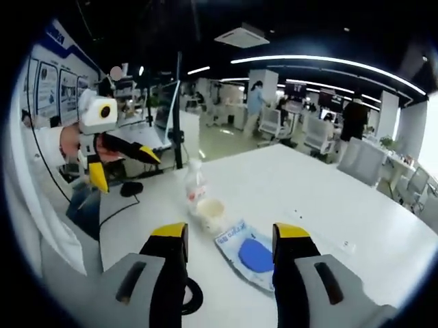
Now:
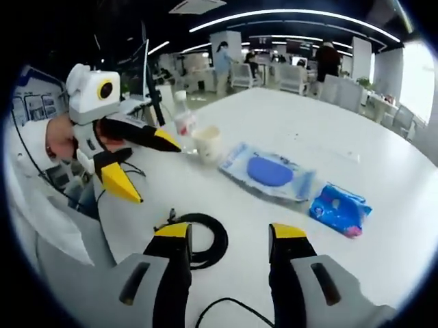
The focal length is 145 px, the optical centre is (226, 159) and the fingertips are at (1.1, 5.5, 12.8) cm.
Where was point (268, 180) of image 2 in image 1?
[253, 265]
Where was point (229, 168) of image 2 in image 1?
[224, 244]
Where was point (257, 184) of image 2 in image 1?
[242, 267]
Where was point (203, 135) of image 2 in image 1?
[207, 211]
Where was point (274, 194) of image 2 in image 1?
[252, 280]
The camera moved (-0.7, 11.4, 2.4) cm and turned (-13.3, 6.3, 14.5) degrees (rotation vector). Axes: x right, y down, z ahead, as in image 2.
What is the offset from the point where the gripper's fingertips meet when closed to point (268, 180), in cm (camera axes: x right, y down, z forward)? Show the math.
Same point in image 1: (253, 265)
Lens distortion: too large to triangulate
Estimated depth ≈ 28.7 cm
Right of the camera ≈ 8.5 cm
Down from the camera ≈ 4.4 cm
From the fingertips = (right, down, depth) - fingertips = (8.5, 4.4, 28.7) - (1.1, 5.5, 12.8) = (7.4, -1.1, 15.9) cm
Between the fingers? no
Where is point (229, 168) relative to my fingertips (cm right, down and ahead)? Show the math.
Same point in image 1: (224, 244)
Lens distortion: too large to triangulate
Estimated depth ≈ 33.5 cm
Right of the camera = (x - centre x) × depth / focal length = (229 - 226) × 33.5 / 145 = 0.7 cm
Down from the camera = (y - centre y) × depth / focal length = (168 - 159) × 33.5 / 145 = 2.1 cm
From the fingertips = (right, down, depth) - fingertips = (0.7, 2.1, 33.5) - (1.1, 5.5, 12.8) = (-0.4, -3.4, 20.7) cm
Between the fingers? no
